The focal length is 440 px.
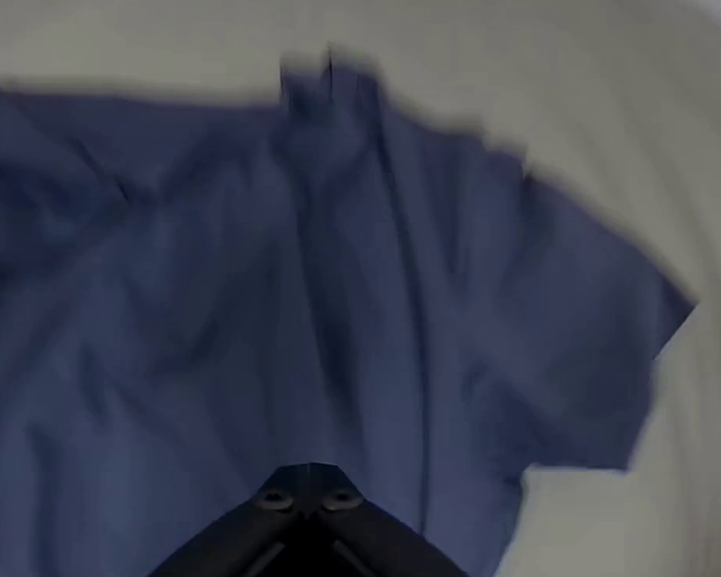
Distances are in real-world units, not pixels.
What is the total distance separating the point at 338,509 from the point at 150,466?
13.1 centimetres

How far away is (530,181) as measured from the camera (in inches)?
11.00

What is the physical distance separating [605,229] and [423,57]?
18.9 centimetres

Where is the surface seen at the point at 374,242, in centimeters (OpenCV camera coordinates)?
(0.8, -2.5, 24.0)

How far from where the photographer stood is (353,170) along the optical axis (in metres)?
0.257

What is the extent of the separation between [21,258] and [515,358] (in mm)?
272

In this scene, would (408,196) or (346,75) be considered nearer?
(408,196)

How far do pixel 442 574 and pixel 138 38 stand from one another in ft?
1.240

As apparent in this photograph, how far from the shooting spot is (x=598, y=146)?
0.316 m

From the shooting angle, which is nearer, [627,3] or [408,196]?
[408,196]

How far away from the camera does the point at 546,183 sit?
282mm

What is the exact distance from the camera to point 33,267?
0.644ft

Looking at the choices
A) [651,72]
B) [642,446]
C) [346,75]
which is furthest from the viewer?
[651,72]

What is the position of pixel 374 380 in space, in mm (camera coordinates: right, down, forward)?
(7, 44, 212)

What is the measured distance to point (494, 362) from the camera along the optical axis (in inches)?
8.73

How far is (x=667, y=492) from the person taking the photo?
21.1cm

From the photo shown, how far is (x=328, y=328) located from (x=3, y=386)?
0.169 meters

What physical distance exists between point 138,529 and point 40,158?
20.8 centimetres

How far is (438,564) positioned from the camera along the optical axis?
6.8 centimetres

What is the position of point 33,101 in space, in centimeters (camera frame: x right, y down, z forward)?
(-20.3, -11.8, 21.0)

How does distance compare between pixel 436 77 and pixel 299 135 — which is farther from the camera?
pixel 436 77

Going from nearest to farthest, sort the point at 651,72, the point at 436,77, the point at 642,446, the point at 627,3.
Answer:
the point at 642,446 → the point at 436,77 → the point at 651,72 → the point at 627,3

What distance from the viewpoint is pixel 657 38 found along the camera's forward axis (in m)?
0.470
